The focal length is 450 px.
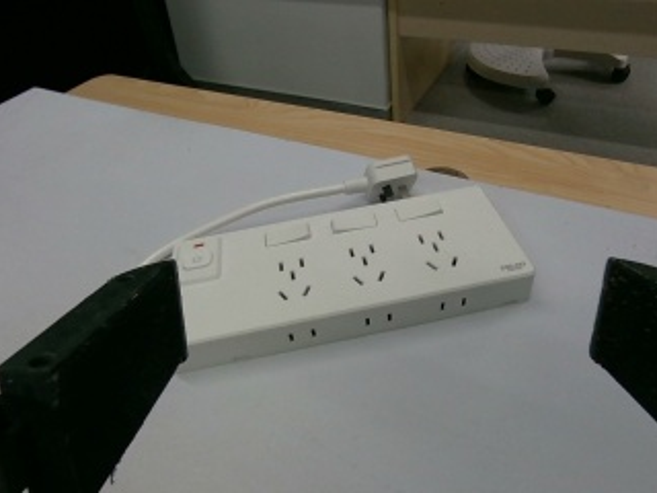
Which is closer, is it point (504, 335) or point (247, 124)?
point (504, 335)

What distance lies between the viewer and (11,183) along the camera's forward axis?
435mm

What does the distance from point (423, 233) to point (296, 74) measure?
4.962 feet

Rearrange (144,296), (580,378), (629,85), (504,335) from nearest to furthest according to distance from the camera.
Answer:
1. (144,296)
2. (580,378)
3. (504,335)
4. (629,85)

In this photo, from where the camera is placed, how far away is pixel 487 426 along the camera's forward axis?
0.697 ft

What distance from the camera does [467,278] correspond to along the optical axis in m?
0.249

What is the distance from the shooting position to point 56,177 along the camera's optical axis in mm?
433

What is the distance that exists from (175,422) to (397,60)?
1445 millimetres

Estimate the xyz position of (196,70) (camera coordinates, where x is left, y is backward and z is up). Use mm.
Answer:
(535, -1830, 713)

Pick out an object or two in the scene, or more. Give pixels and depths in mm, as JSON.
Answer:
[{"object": "plug", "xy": [387, 171], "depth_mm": 317}]

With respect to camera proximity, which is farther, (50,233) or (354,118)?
(354,118)

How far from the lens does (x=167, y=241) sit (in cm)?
34.2

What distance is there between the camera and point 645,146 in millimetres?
1358

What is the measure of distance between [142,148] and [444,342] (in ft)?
1.167

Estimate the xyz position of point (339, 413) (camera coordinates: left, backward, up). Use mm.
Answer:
(-6, -227, -85)

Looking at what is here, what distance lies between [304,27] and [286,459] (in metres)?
1.534

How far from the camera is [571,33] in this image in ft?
3.879

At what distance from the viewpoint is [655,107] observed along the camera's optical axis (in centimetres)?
151.1
